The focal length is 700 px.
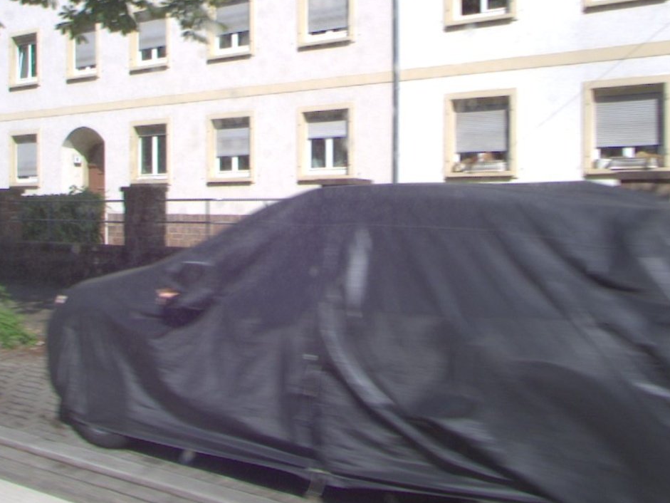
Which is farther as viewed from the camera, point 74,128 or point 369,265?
point 74,128

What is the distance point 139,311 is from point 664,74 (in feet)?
37.7

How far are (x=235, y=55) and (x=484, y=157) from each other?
266 inches

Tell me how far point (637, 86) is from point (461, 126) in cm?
333

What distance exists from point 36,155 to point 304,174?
9.90 metres

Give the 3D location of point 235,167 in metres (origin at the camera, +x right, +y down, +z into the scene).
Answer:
(-2.53, -2.04, 17.50)

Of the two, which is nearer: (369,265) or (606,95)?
(369,265)

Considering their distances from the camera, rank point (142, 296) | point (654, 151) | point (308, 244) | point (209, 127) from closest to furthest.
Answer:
point (308, 244), point (142, 296), point (654, 151), point (209, 127)

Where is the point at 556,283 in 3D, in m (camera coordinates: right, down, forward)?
(0.95, 0.13, 3.09)

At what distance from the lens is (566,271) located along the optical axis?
319cm

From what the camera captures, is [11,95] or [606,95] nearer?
[606,95]

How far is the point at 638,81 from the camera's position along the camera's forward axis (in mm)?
12828

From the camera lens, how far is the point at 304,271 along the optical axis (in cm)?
376

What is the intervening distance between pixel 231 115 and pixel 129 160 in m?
3.68

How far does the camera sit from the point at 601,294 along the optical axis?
3.07 meters

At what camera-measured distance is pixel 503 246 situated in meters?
3.34

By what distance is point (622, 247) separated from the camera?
10.1 ft

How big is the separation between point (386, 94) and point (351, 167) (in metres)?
1.72

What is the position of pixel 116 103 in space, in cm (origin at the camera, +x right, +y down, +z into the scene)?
(-617, -400, 1914)

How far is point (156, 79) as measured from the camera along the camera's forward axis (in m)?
18.4

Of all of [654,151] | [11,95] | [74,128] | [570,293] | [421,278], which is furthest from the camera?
[11,95]

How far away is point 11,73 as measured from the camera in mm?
21236

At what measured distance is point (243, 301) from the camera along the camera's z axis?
3926 mm
